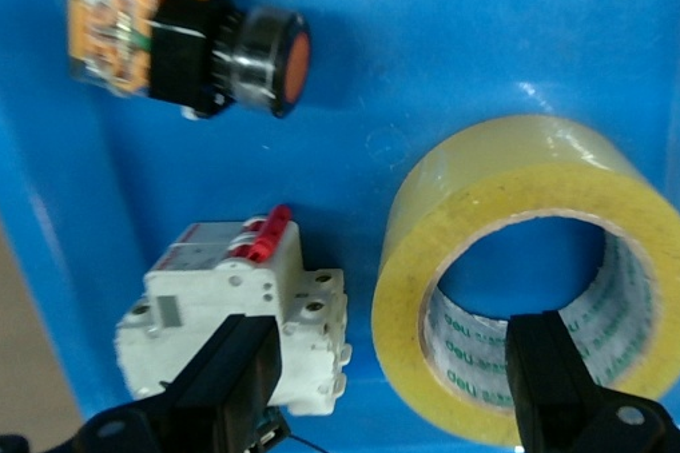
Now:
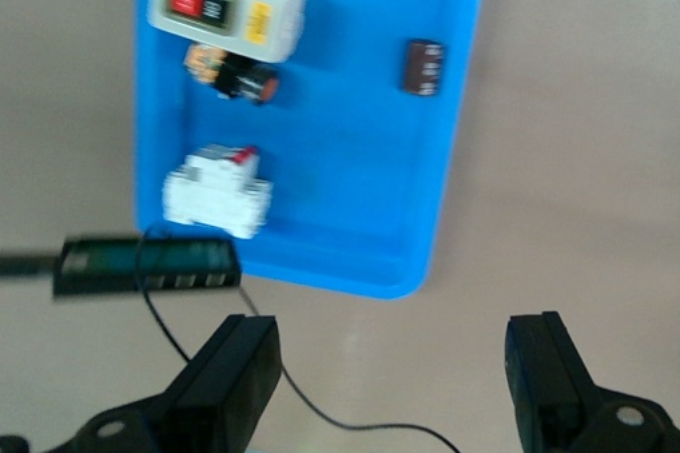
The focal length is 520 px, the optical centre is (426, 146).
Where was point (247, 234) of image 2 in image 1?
[329, 404]
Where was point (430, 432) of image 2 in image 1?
out of view
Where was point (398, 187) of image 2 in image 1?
hidden
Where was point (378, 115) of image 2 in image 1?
[562, 67]
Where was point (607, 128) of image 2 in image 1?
out of view
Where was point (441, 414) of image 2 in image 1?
out of view
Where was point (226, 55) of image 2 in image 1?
out of view
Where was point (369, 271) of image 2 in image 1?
hidden
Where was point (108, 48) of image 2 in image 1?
out of view
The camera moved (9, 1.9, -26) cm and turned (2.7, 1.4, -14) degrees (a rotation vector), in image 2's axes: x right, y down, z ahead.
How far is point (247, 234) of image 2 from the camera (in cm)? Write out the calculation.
Match in image 1: (329, 404)
Lens distortion: small
Corrected for the turn = (329, 404) rotated by (-2.7, -1.4, 14) degrees = (249, 403)
Parallax in y = 403 - 234 = 169 px
Pixels from centre = 403 - 146 = 257 px
Depth = (focal length * move down - pixels from centre * move ahead) / parallax = (520 * 1.9 - 257 * (-26)) / 169 = (988 - (-6682)) / 169 = 7670 / 169 = 45.4 cm
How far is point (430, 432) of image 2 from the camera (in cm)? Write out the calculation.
Match in image 1: out of view, so can't triangulate
Depth by eye: about 56.3 cm
